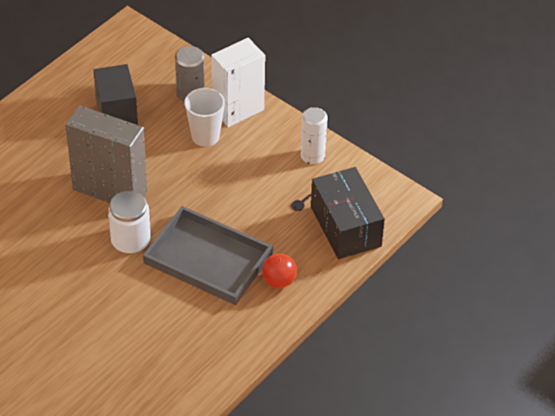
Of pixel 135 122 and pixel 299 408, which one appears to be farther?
pixel 299 408

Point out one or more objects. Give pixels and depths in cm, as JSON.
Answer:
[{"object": "can", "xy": [313, 135], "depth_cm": 362.8}]

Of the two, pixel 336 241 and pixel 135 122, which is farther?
pixel 135 122

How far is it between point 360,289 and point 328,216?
116.0cm

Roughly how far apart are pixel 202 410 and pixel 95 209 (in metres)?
0.571

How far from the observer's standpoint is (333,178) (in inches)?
139.90

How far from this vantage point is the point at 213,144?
12.260 feet

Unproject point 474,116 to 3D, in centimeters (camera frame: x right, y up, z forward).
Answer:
(60.1, 27.9, 508.6)

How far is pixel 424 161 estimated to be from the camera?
4.962 meters

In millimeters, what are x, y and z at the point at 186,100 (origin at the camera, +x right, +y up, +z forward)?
(-201, 235, 3669)

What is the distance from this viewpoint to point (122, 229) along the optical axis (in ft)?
11.367

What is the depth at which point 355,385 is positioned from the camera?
4436mm

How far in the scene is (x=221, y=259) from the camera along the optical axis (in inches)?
138.57

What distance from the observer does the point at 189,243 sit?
354.6 centimetres

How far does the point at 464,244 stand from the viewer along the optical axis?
15.606 feet

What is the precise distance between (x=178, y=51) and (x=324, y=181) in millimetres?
485

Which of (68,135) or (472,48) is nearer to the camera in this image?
(68,135)

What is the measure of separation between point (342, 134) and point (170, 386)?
6.082ft
